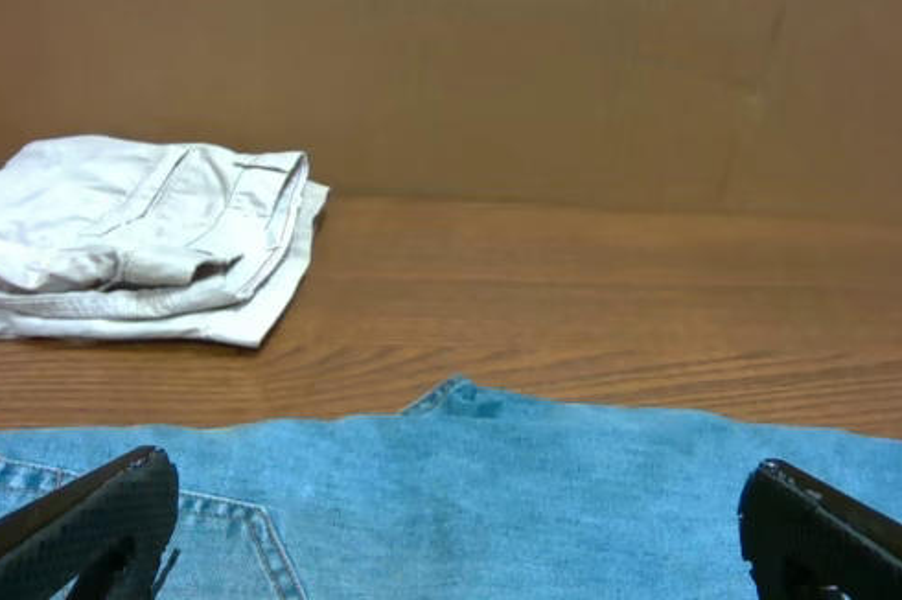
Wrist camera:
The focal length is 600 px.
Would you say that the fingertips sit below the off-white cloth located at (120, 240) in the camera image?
yes

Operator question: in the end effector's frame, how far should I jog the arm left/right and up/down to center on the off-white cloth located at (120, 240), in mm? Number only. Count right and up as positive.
[-238, -90]

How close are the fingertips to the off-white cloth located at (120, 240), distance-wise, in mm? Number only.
400

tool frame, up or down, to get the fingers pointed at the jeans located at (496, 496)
down

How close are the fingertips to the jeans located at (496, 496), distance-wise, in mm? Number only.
221

